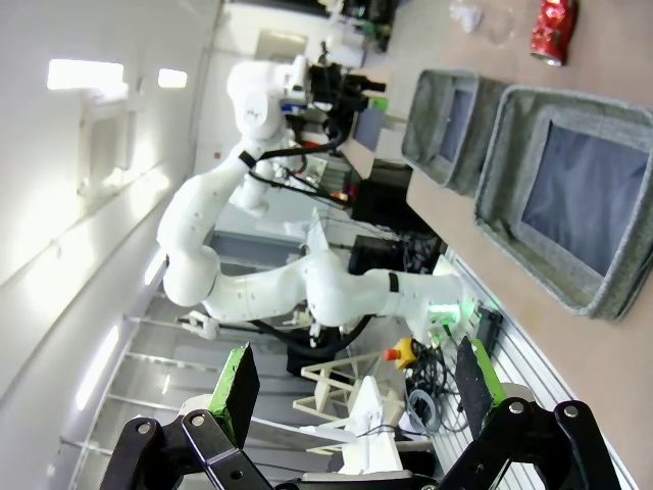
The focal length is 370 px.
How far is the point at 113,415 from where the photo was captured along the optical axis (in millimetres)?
2701

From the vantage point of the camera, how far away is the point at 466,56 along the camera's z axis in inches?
28.76

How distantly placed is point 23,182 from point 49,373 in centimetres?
133.1

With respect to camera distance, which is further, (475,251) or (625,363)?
(475,251)

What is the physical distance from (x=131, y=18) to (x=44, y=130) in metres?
1.41

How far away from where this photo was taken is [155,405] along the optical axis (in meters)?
2.97

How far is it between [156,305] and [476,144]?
4.40 m

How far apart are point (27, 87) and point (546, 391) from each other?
2.42 m

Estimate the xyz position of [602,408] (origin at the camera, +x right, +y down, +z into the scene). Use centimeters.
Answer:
(31.7, 17.6, 31.4)

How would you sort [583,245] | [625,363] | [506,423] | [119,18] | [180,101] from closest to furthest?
[506,423] → [625,363] → [583,245] → [119,18] → [180,101]

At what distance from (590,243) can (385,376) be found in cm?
236.7

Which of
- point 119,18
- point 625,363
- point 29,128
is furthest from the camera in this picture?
point 119,18

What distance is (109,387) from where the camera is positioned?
2.83 meters

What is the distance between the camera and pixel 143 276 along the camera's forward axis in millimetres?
4104

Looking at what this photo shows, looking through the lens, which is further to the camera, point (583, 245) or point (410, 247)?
point (410, 247)

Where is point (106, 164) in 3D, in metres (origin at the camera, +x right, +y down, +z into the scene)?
(-1.754, -0.722, 2.604)

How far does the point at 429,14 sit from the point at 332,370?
3449 mm

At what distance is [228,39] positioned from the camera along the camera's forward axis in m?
5.06

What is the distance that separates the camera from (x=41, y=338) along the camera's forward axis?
186.2 centimetres

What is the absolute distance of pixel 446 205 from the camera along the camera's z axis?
2.574ft

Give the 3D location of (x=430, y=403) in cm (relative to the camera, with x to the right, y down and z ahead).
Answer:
(28.3, 39.9, 92.3)

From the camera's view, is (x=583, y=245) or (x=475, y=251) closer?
(x=583, y=245)

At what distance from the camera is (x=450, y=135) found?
78.5 cm
